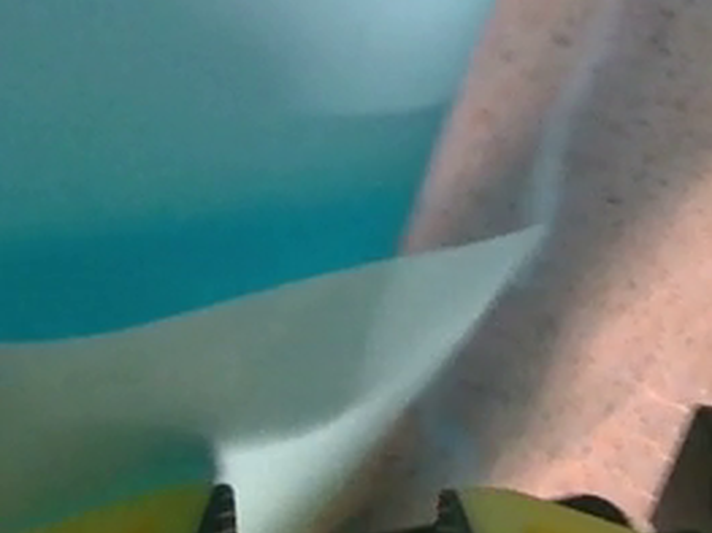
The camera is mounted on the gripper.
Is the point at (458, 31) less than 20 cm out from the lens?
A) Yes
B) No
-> A
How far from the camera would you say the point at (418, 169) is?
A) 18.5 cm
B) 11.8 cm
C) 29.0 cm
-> B
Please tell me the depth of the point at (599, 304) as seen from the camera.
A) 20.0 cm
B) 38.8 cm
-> A
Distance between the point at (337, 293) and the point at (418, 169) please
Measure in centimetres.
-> 2.1 cm
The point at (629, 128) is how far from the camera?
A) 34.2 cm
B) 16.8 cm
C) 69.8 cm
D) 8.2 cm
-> B
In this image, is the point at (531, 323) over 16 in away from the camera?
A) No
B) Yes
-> A
